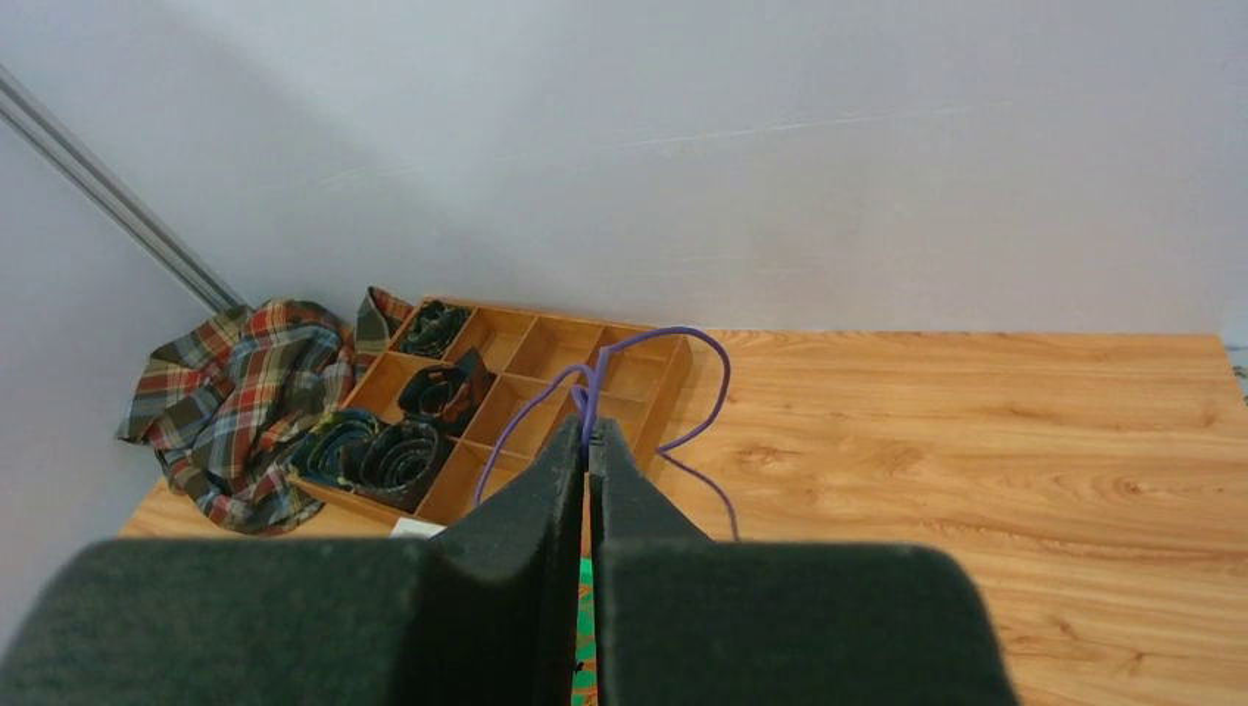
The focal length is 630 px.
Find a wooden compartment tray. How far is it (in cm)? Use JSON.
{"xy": [530, 341], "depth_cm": 69.4}
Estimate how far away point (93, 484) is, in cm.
77.0
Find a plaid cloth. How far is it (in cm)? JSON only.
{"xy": [240, 383], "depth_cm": 76.6}
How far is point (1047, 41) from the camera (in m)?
0.39
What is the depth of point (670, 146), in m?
0.53
